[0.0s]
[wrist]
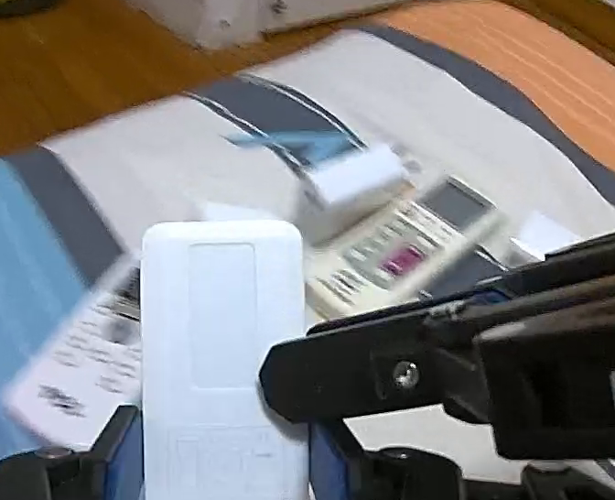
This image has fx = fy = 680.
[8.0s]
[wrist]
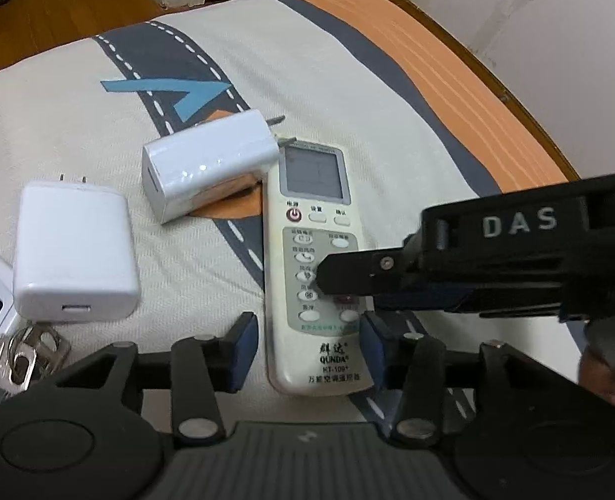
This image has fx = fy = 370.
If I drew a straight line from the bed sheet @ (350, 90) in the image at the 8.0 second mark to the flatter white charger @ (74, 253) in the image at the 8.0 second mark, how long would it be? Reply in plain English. Looks like 225 millimetres.
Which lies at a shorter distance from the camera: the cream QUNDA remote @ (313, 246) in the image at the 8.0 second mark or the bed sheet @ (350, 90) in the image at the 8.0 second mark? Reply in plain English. the cream QUNDA remote
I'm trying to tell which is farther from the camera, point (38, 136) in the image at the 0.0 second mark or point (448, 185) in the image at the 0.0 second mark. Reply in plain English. That's point (38, 136) in the image at the 0.0 second mark.
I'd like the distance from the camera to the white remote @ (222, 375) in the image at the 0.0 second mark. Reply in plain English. About 157 millimetres from the camera.
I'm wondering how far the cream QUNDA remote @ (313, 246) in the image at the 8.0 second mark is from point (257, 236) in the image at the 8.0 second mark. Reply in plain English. Straight line: 30 millimetres.
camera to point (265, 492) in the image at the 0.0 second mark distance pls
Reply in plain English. Depth: 152 millimetres.
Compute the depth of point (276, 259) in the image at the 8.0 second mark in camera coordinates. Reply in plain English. Roughly 168 millimetres from the viewpoint.
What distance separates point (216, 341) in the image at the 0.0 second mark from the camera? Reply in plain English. Roughly 158 millimetres from the viewpoint.
